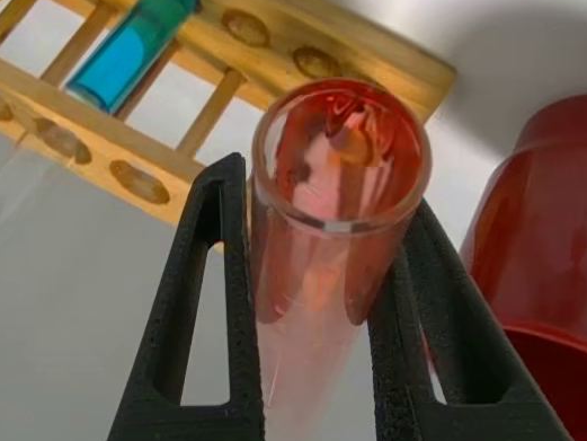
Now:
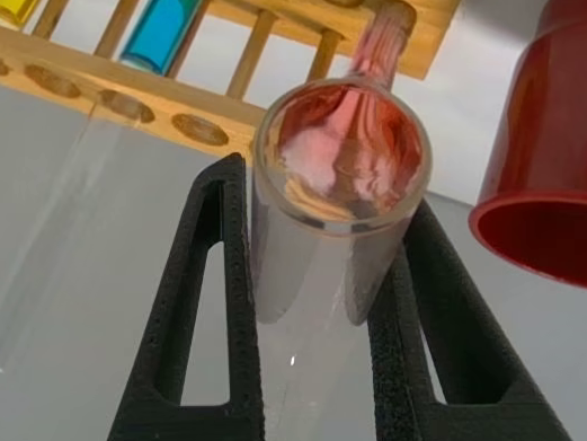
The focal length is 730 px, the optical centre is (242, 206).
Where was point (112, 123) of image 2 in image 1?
[41, 157]
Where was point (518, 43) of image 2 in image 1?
[495, 156]
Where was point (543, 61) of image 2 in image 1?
[521, 179]
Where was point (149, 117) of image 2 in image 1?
[85, 158]
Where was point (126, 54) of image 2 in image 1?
[73, 84]
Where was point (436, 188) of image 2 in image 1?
hidden
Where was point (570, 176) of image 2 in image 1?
[541, 307]
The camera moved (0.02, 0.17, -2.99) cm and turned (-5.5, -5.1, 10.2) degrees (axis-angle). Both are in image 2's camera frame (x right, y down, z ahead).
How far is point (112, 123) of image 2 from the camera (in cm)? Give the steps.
In image 1: (41, 157)
Lens distortion: small
With the camera's turn undone = (41, 157) rotated by (5.5, 5.1, -10.2) degrees = (96, 118)
Disparity in x = 96 - 112 = -16 px
Pixels from centre = 96 - 242 = -146 px
Depth = (focal length * move right - pixels from centre * move ahead) / disparity = (730 * 0.02 - (-146) * (-2.99)) / (-16) = (14.6 - 436.54) / (-16) = -421.94 / (-16) = 26.4 cm
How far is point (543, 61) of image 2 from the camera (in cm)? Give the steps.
In image 1: (521, 179)
Lens distortion: small
With the camera's turn undone = (521, 179) rotated by (5.5, 5.1, -10.2) degrees = (586, 49)
Disparity in x = 586 - 543 = 43 px
Pixels from centre = 586 - 242 = 344 px
Depth = (focal length * move right - pixels from centre * move ahead) / disparity = (730 * 0.02 - 344 * (-2.99)) / 43 = (14.6 - (-1028.56)) / 43 = 1043.16 / 43 = 24.3 cm
